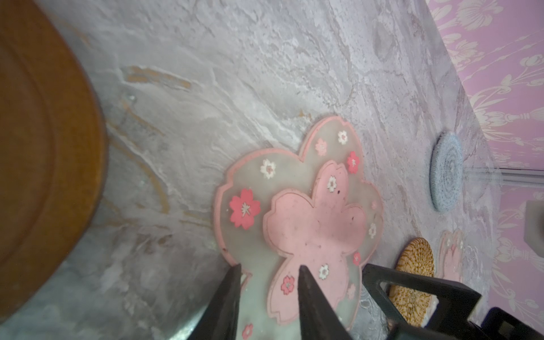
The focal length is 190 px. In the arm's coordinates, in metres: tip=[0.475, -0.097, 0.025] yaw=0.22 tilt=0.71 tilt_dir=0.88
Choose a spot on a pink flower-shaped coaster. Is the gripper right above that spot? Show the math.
Pink flower-shaped coaster: at (299, 209)
Going straight down, the gripper lands at: (257, 267)
Gap right in the image: about 0.029 m
Gap up in the image: about 0.025 m
Image right, in the arm's axes = (cos(yaw), sin(yaw)) = (cos(0.22), sin(0.22)) = (0.976, 0.218)
Image up, in the arm's axes = (-sin(yaw), cos(yaw)) = (-0.218, 0.976)
Move = gap right * image right + gap up * image up = 0.029 * (0.976, 0.218) + 0.025 * (-0.218, 0.976) = (0.023, 0.031) m
Target = tip + move = (0.475, -0.097) + (0.023, 0.031) = (0.498, -0.066) m
Length of the move = sqrt(0.023^2 + 0.031^2) = 0.039 m
Lined up (within 0.02 m)? 0.039 >= 0.02, so no
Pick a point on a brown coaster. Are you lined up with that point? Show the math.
Brown coaster: at (416, 262)
Going straight down, the gripper lands at: (257, 267)
Gap right in the image: about 0.202 m
Gap up in the image: about -0.058 m, after correcting for the viewing angle (in raw pixels, the point is above the landing spot)
Image right, in the arm's axes = (cos(yaw), sin(yaw)) = (cos(0.22), sin(0.22)) = (0.976, 0.218)
Image up, in the arm's axes = (-sin(yaw), cos(yaw)) = (-0.218, 0.976)
Move = gap right * image right + gap up * image up = 0.202 * (0.976, 0.218) + (-0.058) * (-0.218, 0.976) = (0.210, -0.013) m
Target = tip + move = (0.475, -0.097) + (0.210, -0.013) = (0.685, -0.110) m
Length of the move = sqrt(0.210^2 + (-0.013)^2) = 0.210 m
Lined up (within 0.02 m)? 0.210 >= 0.02, so no
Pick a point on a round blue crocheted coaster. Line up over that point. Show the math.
Round blue crocheted coaster: at (446, 161)
Going straight down, the gripper lands at: (257, 267)
Gap right in the image: about 0.285 m
Gap up in the image: about 0.047 m
Image right, in the arm's axes = (cos(yaw), sin(yaw)) = (cos(0.22), sin(0.22)) = (0.976, 0.218)
Image up, in the arm's axes = (-sin(yaw), cos(yaw)) = (-0.218, 0.976)
Move = gap right * image right + gap up * image up = 0.285 * (0.976, 0.218) + 0.047 * (-0.218, 0.976) = (0.268, 0.108) m
Target = tip + move = (0.475, -0.097) + (0.268, 0.108) = (0.743, 0.011) m
Length of the move = sqrt(0.268^2 + 0.108^2) = 0.289 m
Lined up before the move (within 0.02 m)? 0.289 >= 0.02, so no
